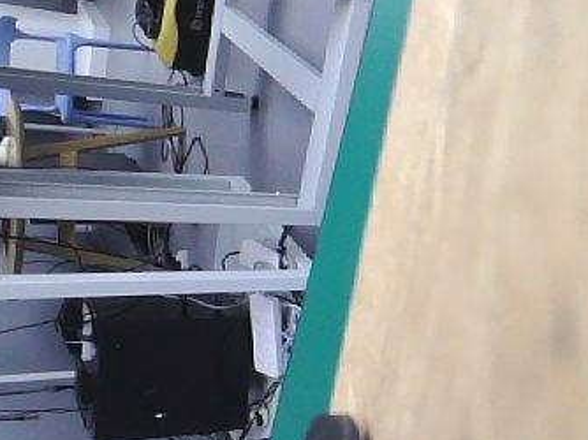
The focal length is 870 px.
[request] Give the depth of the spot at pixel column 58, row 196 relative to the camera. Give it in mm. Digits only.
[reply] 2338
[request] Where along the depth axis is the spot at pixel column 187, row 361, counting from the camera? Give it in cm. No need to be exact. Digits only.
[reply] 291
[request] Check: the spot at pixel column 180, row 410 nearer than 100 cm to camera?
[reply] No
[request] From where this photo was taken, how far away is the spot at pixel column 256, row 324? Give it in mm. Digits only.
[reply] 2849
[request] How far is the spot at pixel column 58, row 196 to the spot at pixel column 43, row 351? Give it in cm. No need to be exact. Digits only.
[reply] 107
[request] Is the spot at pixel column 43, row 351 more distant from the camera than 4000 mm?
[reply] No
